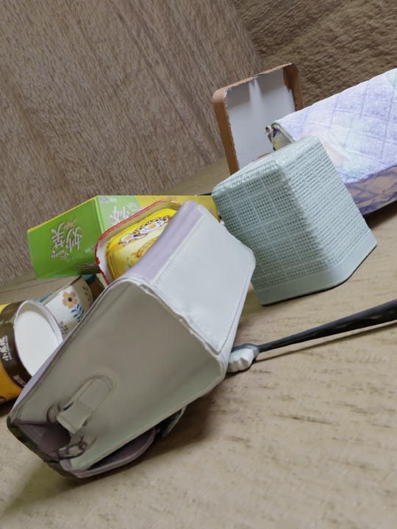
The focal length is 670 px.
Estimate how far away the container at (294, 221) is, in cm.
57.8
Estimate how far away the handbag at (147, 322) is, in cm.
48.8
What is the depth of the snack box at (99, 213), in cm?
88.9
